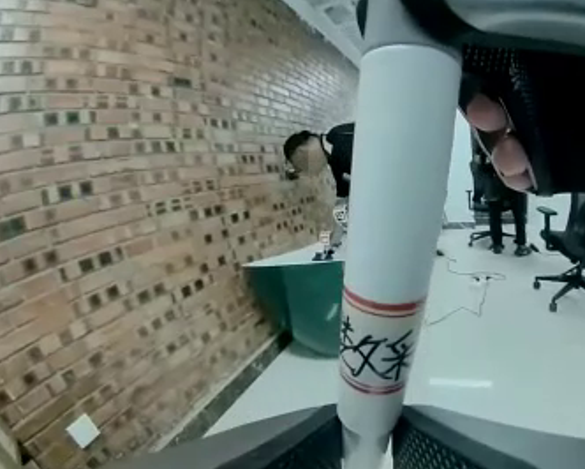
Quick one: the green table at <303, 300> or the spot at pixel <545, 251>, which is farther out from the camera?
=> spot at pixel <545, 251>
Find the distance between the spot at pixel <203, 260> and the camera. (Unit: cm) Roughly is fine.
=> 126
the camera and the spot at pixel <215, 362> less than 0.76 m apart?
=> no
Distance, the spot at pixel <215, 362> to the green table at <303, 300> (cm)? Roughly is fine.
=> 54
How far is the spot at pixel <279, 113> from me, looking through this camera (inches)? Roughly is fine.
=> 72
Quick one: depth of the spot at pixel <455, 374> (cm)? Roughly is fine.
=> 100
